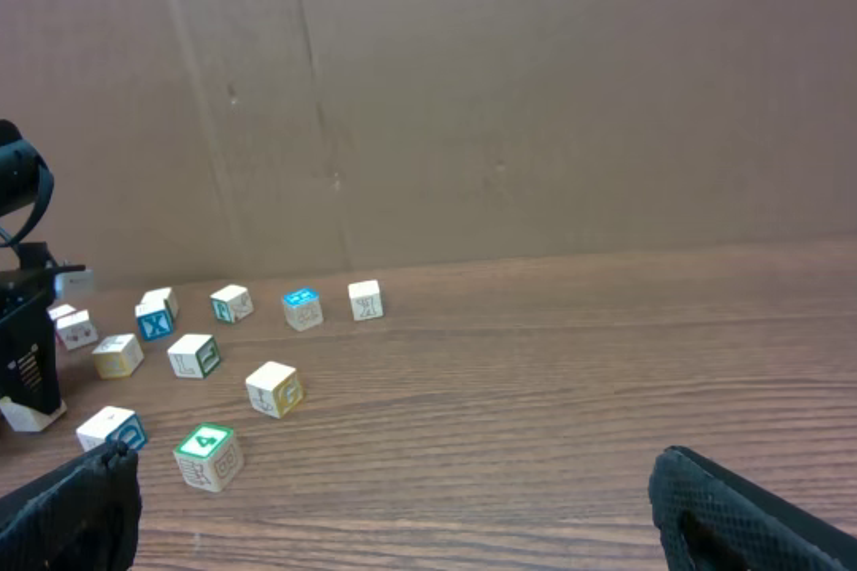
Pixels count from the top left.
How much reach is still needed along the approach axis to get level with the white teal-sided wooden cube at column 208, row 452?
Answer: 18.6 centimeters
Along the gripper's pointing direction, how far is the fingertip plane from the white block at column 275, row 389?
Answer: 25.2 centimeters
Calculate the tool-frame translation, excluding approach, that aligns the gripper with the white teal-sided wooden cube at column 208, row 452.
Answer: 13.0 centimeters to the left, 16.9 centimeters down
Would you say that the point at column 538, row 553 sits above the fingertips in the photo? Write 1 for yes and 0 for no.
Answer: 0
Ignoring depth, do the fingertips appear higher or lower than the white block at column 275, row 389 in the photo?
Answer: lower
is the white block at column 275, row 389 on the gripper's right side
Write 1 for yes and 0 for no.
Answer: 0
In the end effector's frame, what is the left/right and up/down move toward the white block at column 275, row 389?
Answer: 10.2 centimeters to the left, 16.6 centimeters down
